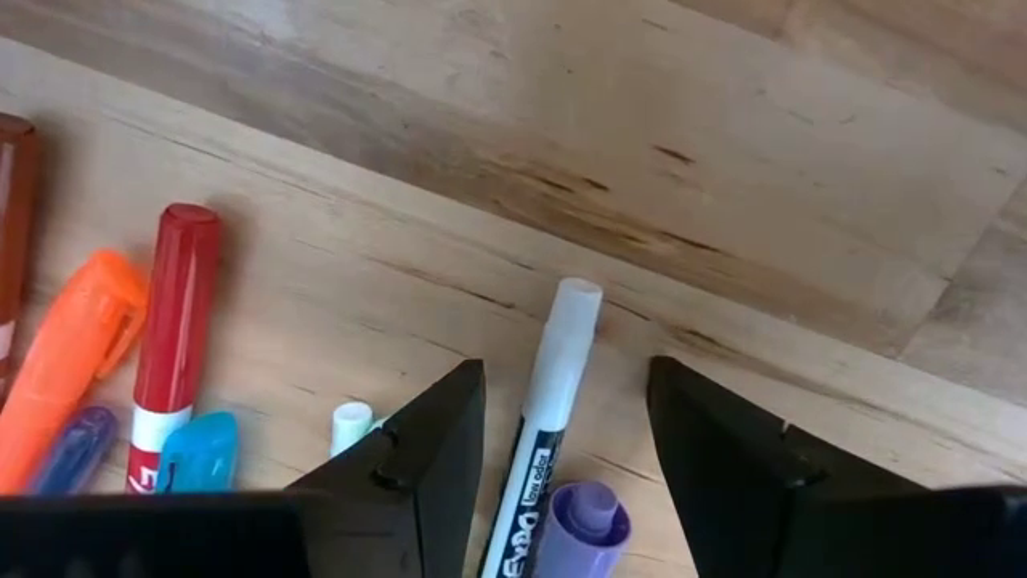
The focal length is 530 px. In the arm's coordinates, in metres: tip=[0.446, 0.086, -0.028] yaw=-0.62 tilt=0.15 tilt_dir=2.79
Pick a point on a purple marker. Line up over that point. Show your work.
Purple marker: at (586, 532)
Spot straight below the gripper: (567, 380)
Gap right in the picture ~ 0.005 m
Gap up in the picture ~ -0.028 m
Picture right, in the arm's axes = (cos(yaw), sin(yaw)) = (cos(-0.62), sin(-0.62)) = (0.814, -0.581)
Picture up, in the arm's axes = (-sin(yaw), cos(yaw)) = (0.581, 0.814)
Move = gap right * picture right + gap up * picture up = 0.005 * (0.814, -0.581) + (-0.028) * (0.581, 0.814) = (-0.012, -0.026) m
New position = tip + move = (0.446, 0.086) + (-0.012, -0.026) = (0.434, 0.060) m
Length of the move = sqrt((-0.012)**2 + (-0.026)**2) = 0.029 m
Already lined up (within 0.02 m)? 0.029 >= 0.02, so no
